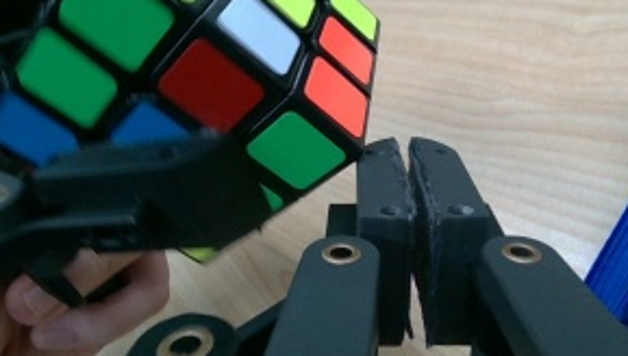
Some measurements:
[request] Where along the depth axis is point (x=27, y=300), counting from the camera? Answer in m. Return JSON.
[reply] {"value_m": 0.13}
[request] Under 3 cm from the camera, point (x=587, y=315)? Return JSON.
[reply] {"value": false}
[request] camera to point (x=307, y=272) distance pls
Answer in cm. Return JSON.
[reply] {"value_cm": 8}
